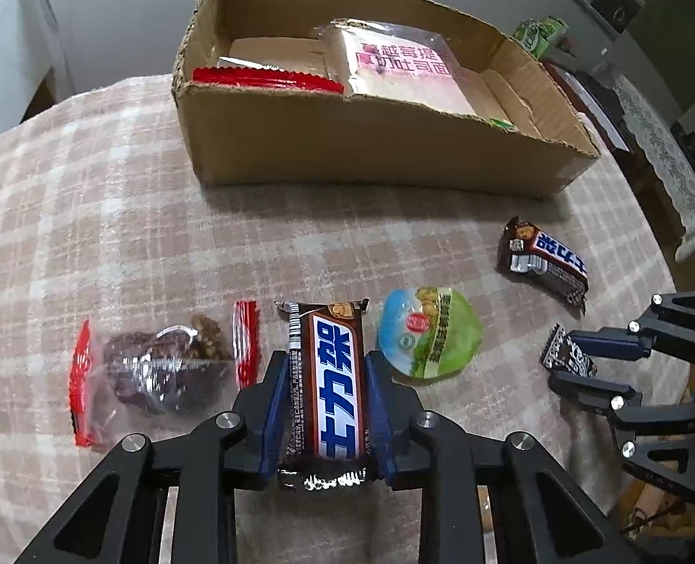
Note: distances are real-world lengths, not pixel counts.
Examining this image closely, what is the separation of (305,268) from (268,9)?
20.9 cm

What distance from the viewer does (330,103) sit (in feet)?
0.34

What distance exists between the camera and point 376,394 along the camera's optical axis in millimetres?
95

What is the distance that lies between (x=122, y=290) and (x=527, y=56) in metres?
0.34

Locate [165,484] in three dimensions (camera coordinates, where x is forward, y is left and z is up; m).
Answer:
(0.060, 0.046, -0.053)

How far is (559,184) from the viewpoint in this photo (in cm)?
18.4

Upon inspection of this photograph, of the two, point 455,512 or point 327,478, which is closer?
point 455,512

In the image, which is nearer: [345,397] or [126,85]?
[345,397]

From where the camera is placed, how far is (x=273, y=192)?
0.15m

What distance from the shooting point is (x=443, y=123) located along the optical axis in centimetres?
11.9

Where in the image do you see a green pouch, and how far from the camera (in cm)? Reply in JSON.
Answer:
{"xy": [429, 338], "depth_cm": 12.6}

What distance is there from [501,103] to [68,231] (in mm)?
344

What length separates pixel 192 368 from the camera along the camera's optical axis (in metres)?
0.10

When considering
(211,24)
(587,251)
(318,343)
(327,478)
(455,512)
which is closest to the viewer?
(455,512)

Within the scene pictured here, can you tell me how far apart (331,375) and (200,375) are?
4.6 centimetres

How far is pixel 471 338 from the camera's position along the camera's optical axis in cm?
13.4

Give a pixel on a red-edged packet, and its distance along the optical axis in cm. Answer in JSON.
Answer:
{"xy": [261, 77], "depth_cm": 9.5}

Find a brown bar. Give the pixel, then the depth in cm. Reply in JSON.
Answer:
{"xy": [329, 390], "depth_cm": 10.4}

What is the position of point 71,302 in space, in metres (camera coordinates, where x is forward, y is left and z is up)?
(0.107, 0.129, -0.010)

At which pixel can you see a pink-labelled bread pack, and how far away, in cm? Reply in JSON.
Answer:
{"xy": [401, 64], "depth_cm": 16.3}

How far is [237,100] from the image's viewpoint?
9.4 cm

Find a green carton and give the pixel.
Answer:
[541, 36]

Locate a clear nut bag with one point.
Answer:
(163,369)
